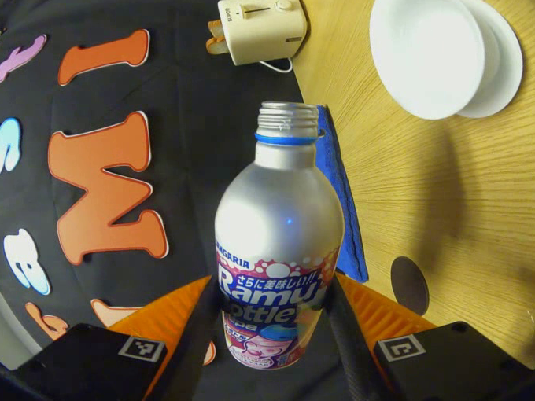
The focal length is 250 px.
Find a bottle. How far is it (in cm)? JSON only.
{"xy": [279, 217], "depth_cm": 8.9}
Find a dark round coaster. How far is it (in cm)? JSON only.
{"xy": [405, 274], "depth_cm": 24.8}
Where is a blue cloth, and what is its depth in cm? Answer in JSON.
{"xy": [328, 150], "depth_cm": 42.3}
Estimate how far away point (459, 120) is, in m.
0.14
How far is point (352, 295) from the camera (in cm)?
10.9
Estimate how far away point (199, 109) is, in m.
0.56
